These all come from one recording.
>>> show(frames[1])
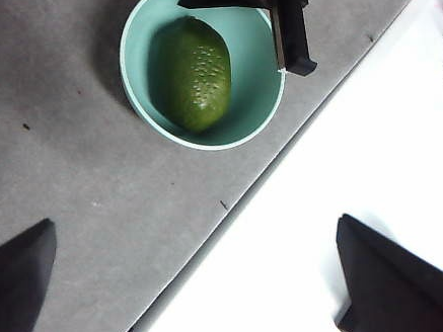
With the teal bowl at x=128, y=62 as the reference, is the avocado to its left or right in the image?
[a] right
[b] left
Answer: a
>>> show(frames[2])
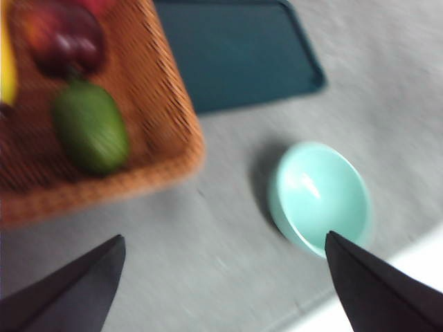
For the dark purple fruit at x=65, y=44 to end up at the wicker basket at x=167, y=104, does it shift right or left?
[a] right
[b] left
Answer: a
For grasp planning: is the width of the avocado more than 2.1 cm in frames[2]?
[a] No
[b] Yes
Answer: b
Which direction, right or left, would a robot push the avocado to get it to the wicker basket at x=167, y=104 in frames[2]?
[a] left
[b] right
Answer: b
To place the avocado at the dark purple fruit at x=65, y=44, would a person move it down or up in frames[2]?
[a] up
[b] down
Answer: a
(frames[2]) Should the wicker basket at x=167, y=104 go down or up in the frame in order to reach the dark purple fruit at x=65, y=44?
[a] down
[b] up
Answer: b
